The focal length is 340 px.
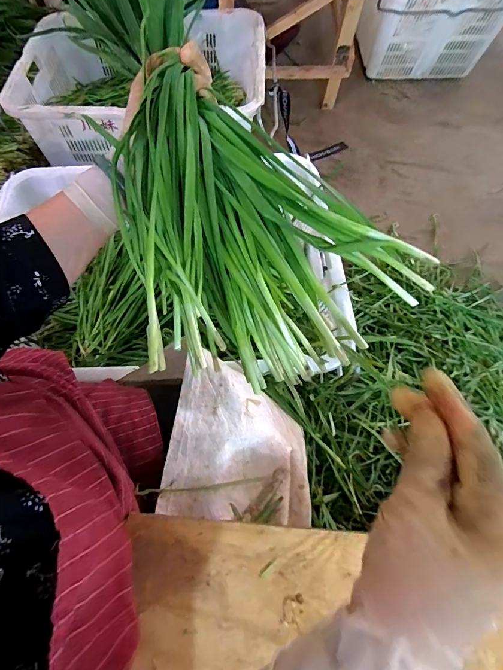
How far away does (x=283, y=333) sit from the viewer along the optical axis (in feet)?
0.88

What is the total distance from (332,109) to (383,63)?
27.5cm

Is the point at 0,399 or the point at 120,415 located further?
the point at 120,415

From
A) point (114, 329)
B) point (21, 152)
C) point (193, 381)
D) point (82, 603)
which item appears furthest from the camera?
point (21, 152)

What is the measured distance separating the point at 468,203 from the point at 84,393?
132.9 cm

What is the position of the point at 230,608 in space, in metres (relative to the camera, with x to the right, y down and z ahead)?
(-0.025, 0.236, 0.344)

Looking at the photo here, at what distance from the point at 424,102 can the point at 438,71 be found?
154mm

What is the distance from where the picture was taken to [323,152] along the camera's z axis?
4.083 feet

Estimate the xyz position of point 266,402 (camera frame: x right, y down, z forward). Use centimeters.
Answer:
(1.2, 8.7, 50.2)

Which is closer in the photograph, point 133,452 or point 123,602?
point 123,602

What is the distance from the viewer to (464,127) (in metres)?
1.36

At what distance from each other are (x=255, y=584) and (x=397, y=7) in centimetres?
169.5

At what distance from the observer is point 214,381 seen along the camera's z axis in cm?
45.1

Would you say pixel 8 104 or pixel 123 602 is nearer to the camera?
pixel 123 602

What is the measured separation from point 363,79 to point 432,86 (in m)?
0.28

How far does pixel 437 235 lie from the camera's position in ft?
3.79

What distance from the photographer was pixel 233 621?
341 millimetres

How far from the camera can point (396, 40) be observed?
4.127 feet

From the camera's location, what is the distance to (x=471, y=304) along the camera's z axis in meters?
1.04

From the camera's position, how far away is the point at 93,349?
25.47 inches

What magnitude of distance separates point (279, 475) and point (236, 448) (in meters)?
0.07

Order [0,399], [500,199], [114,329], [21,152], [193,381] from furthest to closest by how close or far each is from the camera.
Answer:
[500,199]
[21,152]
[114,329]
[193,381]
[0,399]

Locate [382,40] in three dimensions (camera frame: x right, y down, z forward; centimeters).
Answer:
(49.7, -115.1, 125.1)
